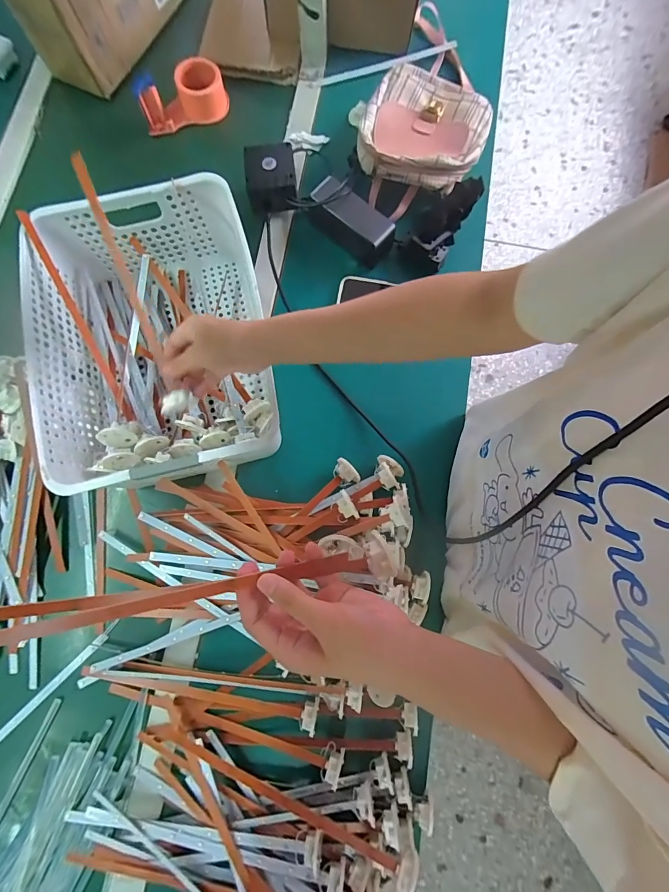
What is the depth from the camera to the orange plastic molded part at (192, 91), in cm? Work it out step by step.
Opposite edges: (141, 110), (224, 83)
Actual span parallel to the image plane ≈ 14.1 cm
Span in pixels = √((224 − 141)² + (110 − 83)²) = 87 px
Focal length ≈ 380 px
Depth = focal length × actual span ÷ span in pixels = 380 × 14.1 ÷ 87 = 61.6 cm
